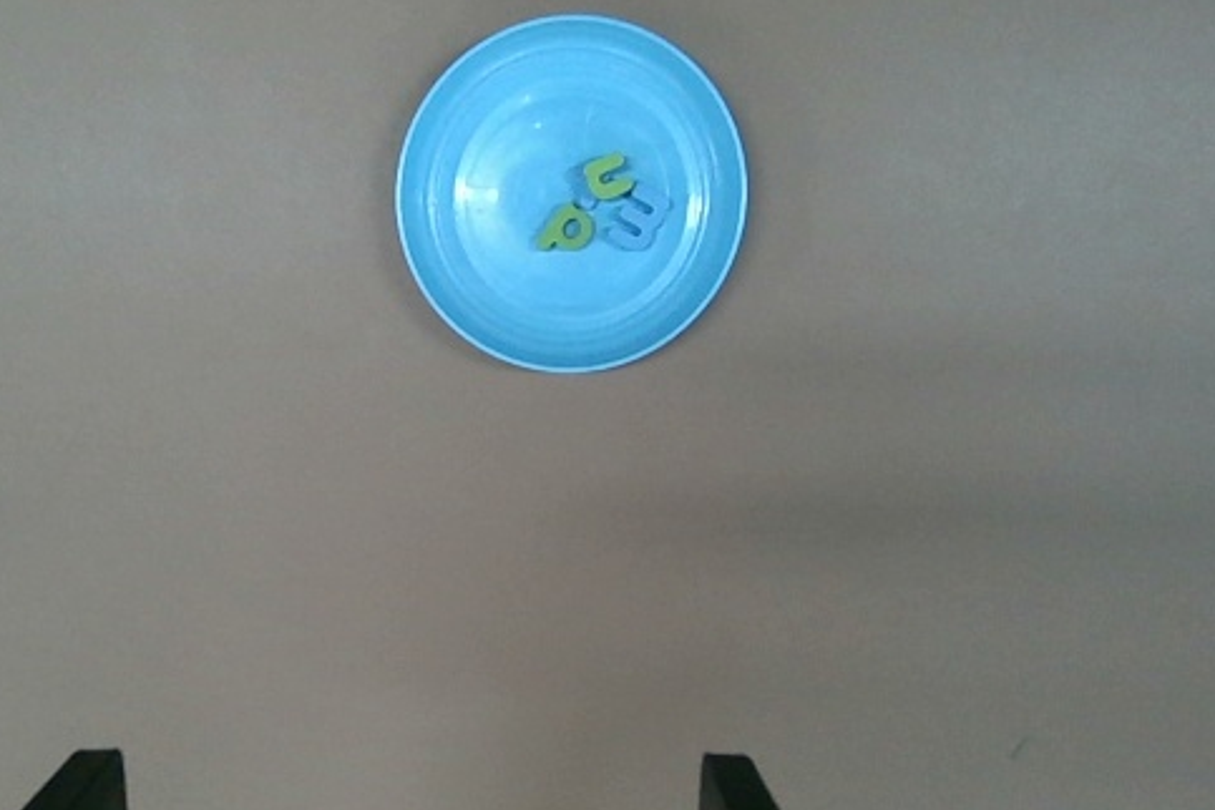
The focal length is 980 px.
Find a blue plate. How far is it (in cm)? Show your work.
Location: (574, 154)
Opposite edges: (571, 16), (571, 371)
Apparent size = 371 - 16 = 355 px
True size ≈ 20.0 cm
Depth = focal length * true size / apparent size = 980 * 20.0 / 355 = 55.2 cm
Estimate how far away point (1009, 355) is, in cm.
58.6
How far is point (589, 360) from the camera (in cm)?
58.0
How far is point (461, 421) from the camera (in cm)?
60.9
